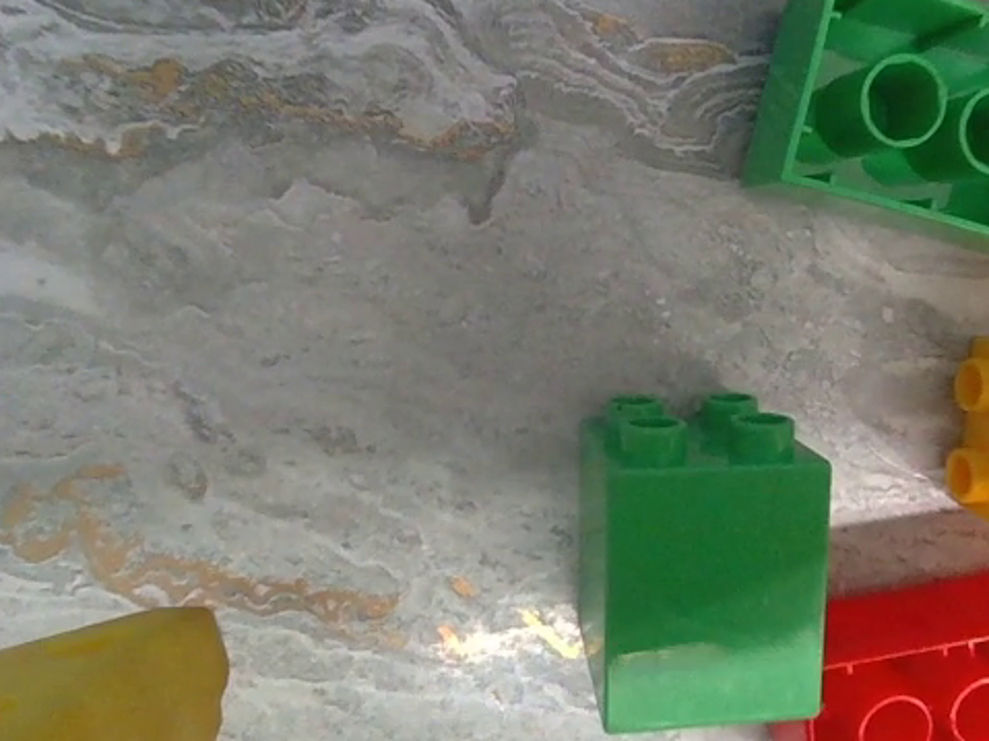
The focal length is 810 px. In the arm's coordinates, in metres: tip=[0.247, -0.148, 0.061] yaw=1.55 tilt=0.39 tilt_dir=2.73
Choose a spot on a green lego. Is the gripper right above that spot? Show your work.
Green lego: at (705, 525)
Where the gripper would land: (600, 598)
Gap right in the image ≈ 0.014 m
Gap up in the image ≈ 0.009 m
Image right, in the arm's axes = (cos(yaw), sin(yaw)) = (cos(1.55), sin(1.55)) = (0.021, 1.000)
Image up, in the arm's axes = (-sin(yaw), cos(yaw)) = (-1.000, 0.021)
Move = gap right · image right + gap up · image up = 0.014 · (0.021, 1.000) + 0.009 · (-1.000, 0.021) = (-0.009, 0.014) m
New position = tip + move = (0.247, -0.148) + (-0.009, 0.014) = (0.238, -0.134) m
Length of the move = √((-0.009)² + 0.014²) = 0.017 m
Lined up (within 0.02 m)? 0.017 < 0.02, so yes
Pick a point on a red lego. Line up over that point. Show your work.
Red lego: at (919, 735)
Where the gripper would land: (600, 598)
Gap right in the image ≈ 0.054 m
Gap up in the image ≈ -0.033 m
Image right, in the arm's axes = (cos(yaw), sin(yaw)) = (cos(1.55), sin(1.55)) = (0.021, 1.000)
Image up, in the arm's axes = (-sin(yaw), cos(yaw)) = (-1.000, 0.021)
Move = gap right · image right + gap up · image up = 0.054 · (0.021, 1.000) + (-0.033) · (-1.000, 0.021) = (0.034, 0.053) m
New position = tip + move = (0.247, -0.148) + (0.034, 0.053) = (0.281, -0.095) m
Length of the move = √(0.034² + 0.053²) = 0.063 m
Already lined up (within 0.02 m)? 0.063 ≥ 0.02, so no
